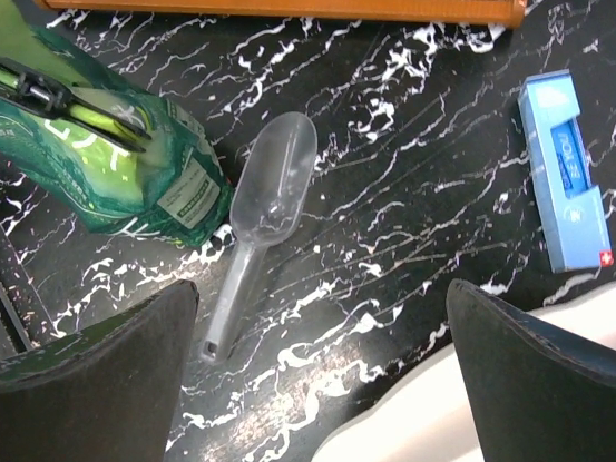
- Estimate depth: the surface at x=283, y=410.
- Close to 38.4 cm.
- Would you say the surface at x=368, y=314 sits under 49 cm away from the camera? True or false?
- true
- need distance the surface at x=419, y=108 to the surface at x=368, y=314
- Estimated: 19.7 cm.
